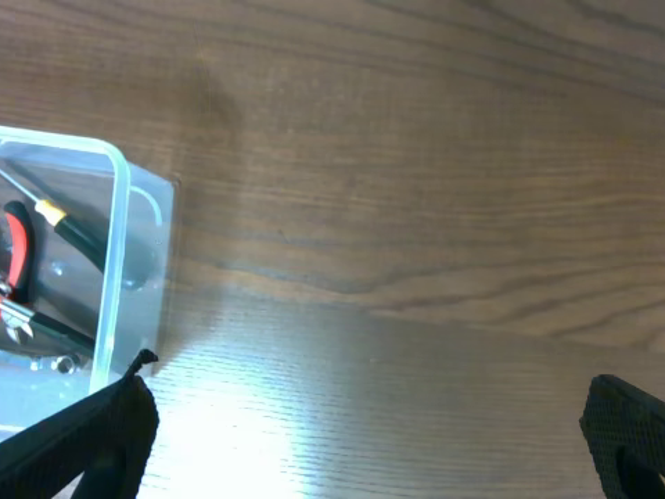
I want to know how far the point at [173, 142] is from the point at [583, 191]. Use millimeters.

~327 mm

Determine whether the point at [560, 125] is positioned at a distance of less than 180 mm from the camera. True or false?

false

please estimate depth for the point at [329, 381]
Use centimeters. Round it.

~36 cm

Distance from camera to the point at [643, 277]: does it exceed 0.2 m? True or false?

true

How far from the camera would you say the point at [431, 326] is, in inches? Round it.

~14 in

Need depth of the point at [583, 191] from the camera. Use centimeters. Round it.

~34 cm

